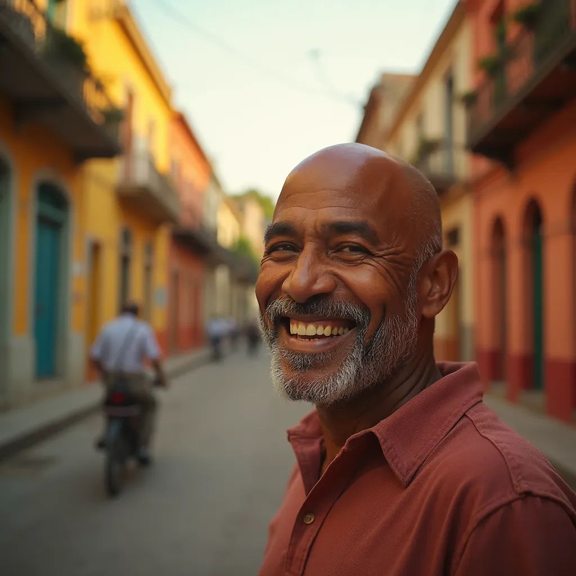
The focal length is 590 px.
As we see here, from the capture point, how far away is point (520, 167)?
35.6ft

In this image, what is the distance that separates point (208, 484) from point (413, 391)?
4.83 meters

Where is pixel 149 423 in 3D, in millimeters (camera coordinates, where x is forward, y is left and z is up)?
(6586, 1530, -1505)

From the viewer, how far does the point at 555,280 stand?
8.98m

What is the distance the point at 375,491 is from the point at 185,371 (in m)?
17.4

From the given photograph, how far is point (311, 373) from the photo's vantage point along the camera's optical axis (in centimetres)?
147

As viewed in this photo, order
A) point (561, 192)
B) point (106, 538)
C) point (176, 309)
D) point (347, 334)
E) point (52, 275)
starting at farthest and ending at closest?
point (176, 309) → point (52, 275) → point (561, 192) → point (106, 538) → point (347, 334)

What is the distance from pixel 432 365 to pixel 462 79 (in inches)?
567

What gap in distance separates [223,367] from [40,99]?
12166 millimetres

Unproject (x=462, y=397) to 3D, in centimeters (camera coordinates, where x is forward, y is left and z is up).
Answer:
(133, -39, -25)

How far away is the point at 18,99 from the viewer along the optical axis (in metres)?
9.90

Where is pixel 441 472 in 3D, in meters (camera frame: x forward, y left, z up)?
(1.11, -0.29, -0.34)

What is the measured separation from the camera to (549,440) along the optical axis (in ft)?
23.7

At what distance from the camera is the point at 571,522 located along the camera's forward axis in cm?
96

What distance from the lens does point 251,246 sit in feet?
184

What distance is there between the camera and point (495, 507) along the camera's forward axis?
966 mm

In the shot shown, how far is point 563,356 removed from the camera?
8641 mm

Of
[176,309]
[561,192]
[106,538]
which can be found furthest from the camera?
[176,309]

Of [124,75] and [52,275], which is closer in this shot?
[52,275]

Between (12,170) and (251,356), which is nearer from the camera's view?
(12,170)

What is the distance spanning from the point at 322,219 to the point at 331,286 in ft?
0.54

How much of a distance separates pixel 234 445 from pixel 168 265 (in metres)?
16.2

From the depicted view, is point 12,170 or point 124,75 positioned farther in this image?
point 124,75
